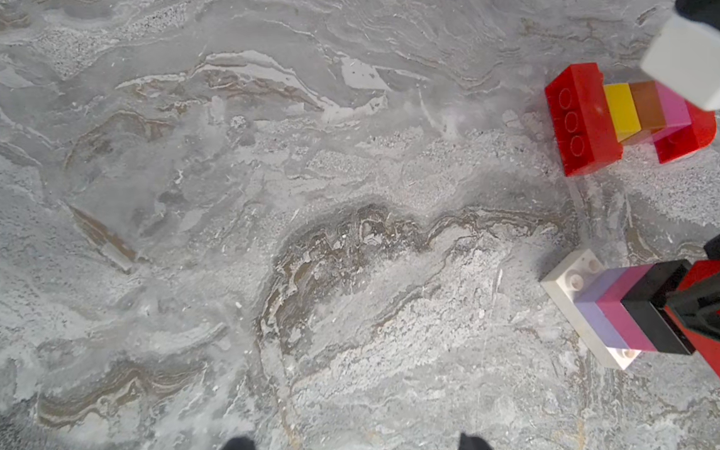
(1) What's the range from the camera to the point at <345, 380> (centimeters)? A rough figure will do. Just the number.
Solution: 25
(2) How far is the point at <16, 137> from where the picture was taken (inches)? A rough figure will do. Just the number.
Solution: 10
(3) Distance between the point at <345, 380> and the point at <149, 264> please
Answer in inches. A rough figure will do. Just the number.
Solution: 5
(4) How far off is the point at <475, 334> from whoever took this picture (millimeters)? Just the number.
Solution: 265
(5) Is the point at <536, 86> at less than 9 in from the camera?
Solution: no
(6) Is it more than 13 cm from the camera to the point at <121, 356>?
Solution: yes
